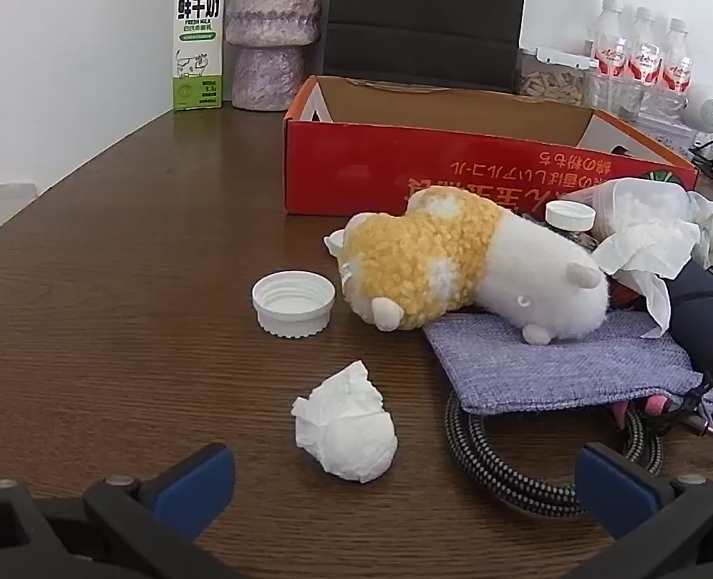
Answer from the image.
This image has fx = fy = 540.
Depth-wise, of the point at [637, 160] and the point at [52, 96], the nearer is the point at [637, 160].
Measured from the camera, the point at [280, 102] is 71.3 centimetres away.
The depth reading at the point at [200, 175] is 47.2 centimetres.
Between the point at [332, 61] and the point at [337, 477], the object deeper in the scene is the point at [332, 61].
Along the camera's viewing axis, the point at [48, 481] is 17.4 centimetres out.
